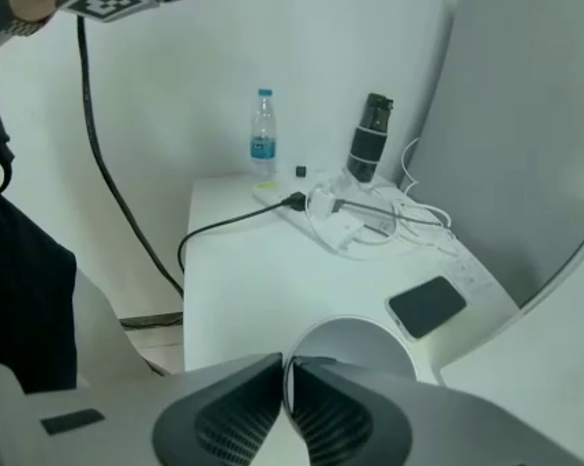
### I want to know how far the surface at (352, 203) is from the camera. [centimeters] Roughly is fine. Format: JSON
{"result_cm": 42}

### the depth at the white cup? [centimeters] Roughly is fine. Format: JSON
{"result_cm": 13}

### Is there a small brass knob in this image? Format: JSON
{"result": false}

